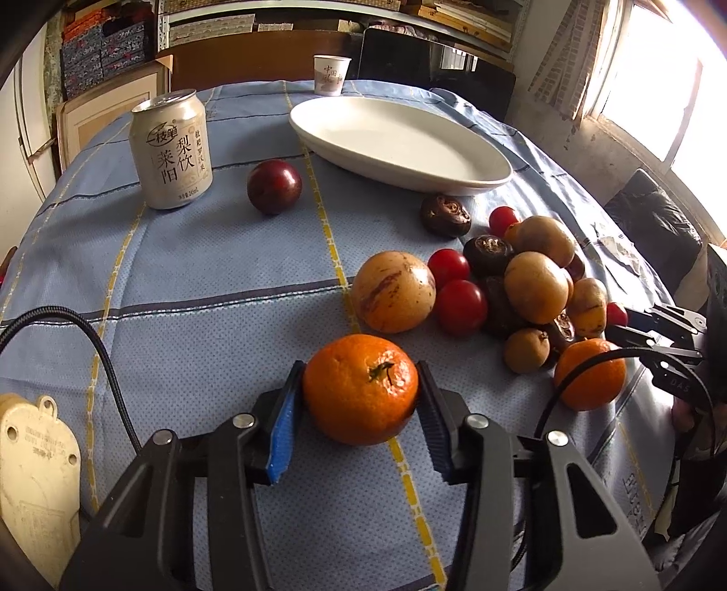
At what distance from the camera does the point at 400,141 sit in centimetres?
30.8

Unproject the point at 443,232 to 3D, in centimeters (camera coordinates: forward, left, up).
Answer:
(20.3, -6.4, 5.1)

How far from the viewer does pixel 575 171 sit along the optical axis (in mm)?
1078

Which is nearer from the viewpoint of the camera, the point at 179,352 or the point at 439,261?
the point at 179,352

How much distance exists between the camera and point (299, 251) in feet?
0.580

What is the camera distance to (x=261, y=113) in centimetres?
33.5

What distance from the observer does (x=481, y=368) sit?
0.143 meters

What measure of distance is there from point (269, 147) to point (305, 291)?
0.204 metres

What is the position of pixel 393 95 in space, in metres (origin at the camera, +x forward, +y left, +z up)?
(0.515, -0.079, 0.471)

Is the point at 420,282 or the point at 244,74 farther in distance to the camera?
the point at 244,74

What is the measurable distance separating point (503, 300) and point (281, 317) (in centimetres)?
12.6

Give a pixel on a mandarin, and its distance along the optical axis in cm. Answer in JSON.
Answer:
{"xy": [360, 389], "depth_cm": 9.2}

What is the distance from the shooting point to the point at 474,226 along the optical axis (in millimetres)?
228

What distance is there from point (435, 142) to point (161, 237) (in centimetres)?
34.8

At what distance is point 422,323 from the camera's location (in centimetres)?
15.7

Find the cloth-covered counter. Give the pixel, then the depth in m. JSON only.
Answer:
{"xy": [182, 282], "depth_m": 0.147}

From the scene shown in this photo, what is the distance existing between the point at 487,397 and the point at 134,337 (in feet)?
0.651

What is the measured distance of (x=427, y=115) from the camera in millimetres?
344

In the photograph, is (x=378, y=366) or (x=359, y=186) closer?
(x=378, y=366)
